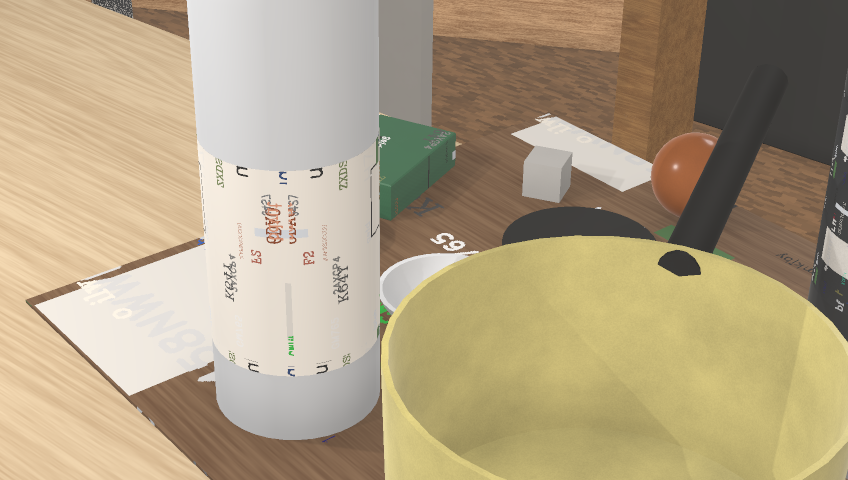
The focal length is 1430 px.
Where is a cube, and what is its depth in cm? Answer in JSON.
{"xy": [547, 174], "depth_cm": 94.9}
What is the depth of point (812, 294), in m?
0.796
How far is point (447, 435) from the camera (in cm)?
70.4
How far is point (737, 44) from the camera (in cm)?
312.3
